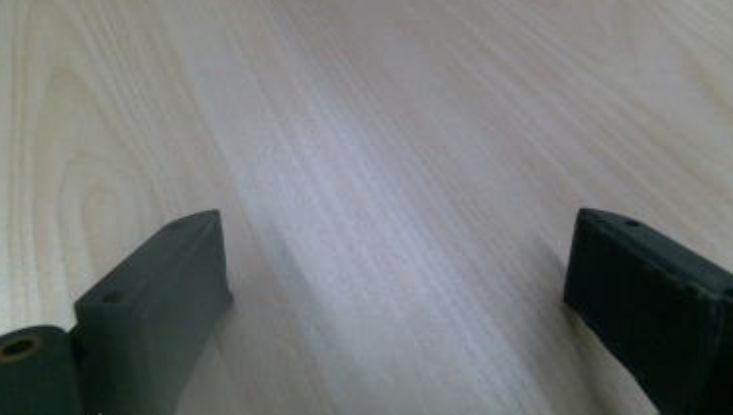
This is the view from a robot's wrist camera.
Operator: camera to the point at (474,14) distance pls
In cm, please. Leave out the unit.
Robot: 14.9
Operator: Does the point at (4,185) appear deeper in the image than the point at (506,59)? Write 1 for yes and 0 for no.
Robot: 0
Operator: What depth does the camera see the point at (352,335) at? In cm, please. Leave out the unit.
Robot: 9.6
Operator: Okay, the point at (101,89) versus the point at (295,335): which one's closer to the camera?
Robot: point at (295,335)
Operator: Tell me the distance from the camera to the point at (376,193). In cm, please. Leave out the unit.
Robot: 11.4
